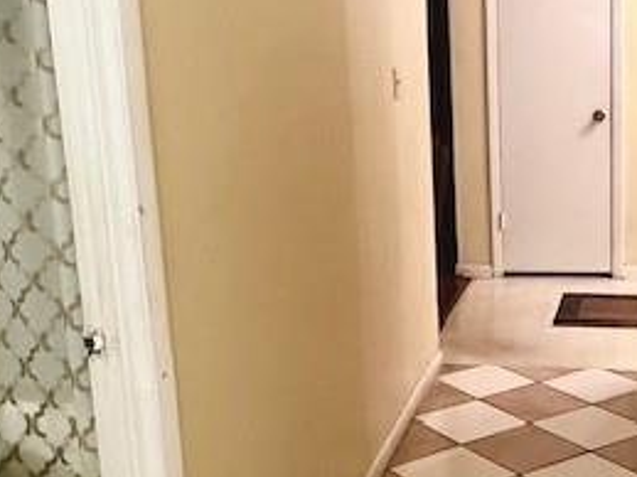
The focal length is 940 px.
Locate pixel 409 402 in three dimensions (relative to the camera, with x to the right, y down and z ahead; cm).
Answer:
(33, 58, 337)

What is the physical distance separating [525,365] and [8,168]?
2205 millimetres

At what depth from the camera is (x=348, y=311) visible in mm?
2590

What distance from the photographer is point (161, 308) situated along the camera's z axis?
1575 mm

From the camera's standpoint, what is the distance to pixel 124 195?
4.91ft

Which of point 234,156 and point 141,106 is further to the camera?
point 234,156

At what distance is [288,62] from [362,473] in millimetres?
1285

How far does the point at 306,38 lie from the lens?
87.4 inches

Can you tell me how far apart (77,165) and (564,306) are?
3582 mm

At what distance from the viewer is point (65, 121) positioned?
4.92 feet

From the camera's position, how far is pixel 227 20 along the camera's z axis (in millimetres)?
1822

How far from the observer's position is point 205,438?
5.74ft

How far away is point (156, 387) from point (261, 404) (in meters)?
0.48

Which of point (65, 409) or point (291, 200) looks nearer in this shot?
point (291, 200)

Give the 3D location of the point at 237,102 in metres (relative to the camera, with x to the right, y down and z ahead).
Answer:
(-0.16, -0.27, 1.87)

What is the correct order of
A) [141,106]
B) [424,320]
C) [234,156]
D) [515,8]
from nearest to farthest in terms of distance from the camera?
[141,106], [234,156], [424,320], [515,8]

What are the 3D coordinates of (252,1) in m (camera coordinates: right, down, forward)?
(-0.14, -0.49, 1.92)

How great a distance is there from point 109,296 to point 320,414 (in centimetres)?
99

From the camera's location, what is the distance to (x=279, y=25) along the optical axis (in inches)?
81.2

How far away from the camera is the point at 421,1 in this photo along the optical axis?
345 cm

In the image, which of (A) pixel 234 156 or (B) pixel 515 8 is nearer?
(A) pixel 234 156

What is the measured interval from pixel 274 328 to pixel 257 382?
0.46ft

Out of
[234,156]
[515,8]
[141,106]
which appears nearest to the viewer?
[141,106]
